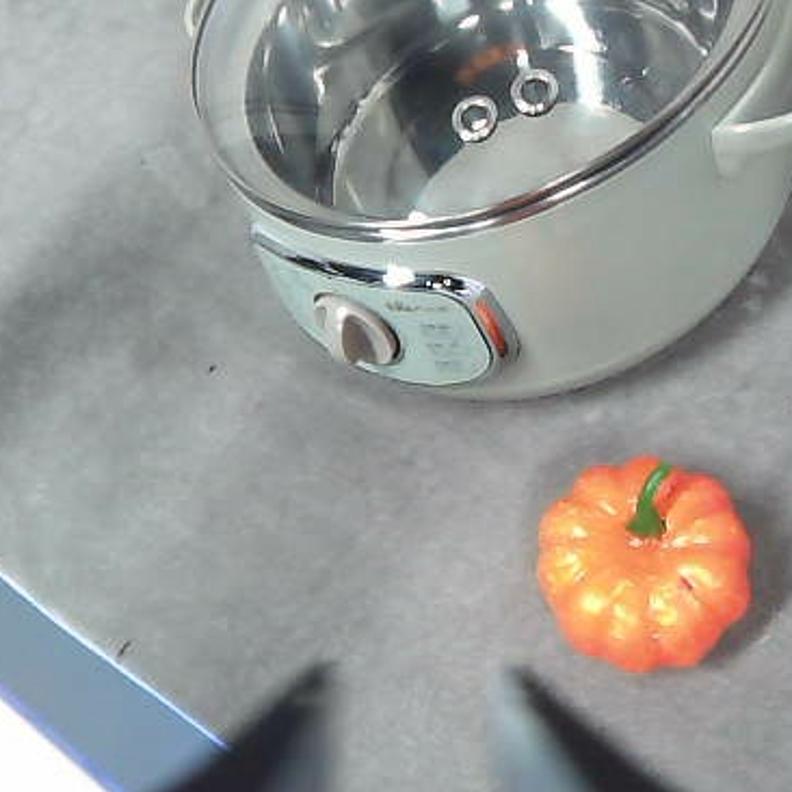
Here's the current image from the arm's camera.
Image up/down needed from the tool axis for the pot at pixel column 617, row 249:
up
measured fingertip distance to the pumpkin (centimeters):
23.4
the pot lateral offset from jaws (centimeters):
right by 7.4
